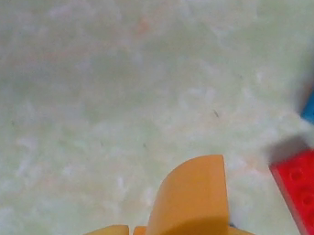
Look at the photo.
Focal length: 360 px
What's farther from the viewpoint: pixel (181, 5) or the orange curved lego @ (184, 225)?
pixel (181, 5)
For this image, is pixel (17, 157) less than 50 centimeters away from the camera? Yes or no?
yes
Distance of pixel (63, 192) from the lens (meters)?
0.241 meters
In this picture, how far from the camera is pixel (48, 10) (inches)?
9.8 inches
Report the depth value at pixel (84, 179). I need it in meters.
0.241 meters
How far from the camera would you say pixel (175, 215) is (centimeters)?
7.3 centimeters
